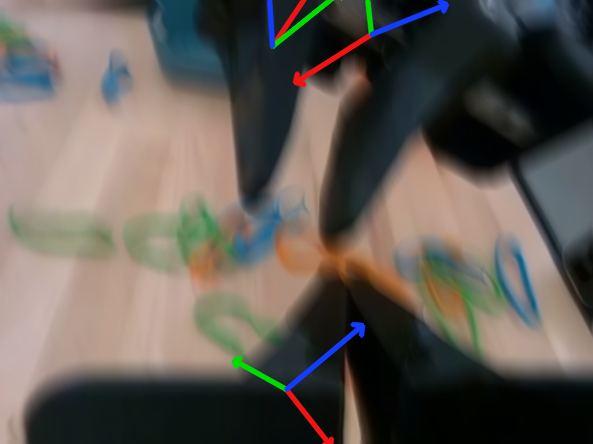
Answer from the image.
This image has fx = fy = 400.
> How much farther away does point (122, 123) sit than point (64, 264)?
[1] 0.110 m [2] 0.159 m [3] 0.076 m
[1] 0.110 m
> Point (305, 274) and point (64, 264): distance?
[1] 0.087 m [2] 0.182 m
[2] 0.182 m
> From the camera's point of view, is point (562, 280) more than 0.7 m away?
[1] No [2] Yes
[1] No
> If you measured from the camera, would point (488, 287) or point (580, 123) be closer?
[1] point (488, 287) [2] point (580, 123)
[2] point (580, 123)
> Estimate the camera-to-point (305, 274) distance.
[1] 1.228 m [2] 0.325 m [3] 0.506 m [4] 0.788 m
[2] 0.325 m
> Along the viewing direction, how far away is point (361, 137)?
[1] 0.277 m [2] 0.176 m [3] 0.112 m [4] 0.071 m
[3] 0.112 m
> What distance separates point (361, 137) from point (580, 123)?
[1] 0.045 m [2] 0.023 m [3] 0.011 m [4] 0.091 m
[4] 0.091 m
